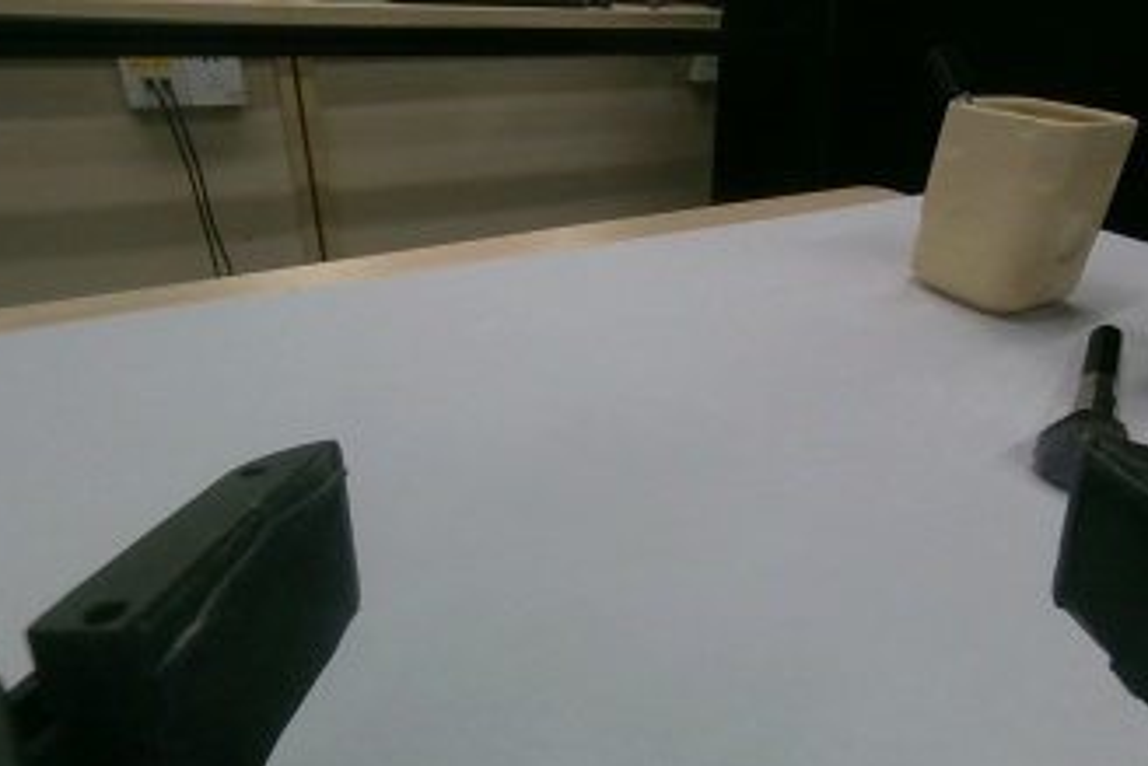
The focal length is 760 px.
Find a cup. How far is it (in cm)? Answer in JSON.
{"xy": [1030, 152], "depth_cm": 39.6}
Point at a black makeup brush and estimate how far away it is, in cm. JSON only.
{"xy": [1097, 383], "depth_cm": 34.2}
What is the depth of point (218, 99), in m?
1.254
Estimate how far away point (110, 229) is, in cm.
124.9
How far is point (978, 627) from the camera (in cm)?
23.0
